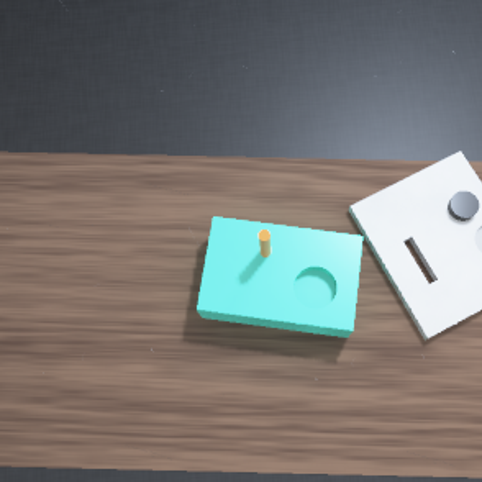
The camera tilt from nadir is 18 deg.
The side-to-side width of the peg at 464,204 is 2.2 centimeters.
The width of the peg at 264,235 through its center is 0.8 centimeters.
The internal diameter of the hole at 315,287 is 3.0 centimeters.
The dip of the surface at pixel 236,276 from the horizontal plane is 0 deg.
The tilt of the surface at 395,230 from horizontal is 0 deg.
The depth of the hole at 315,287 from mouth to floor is 1.0 centimeters.
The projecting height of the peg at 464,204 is 0.8 centimeters.
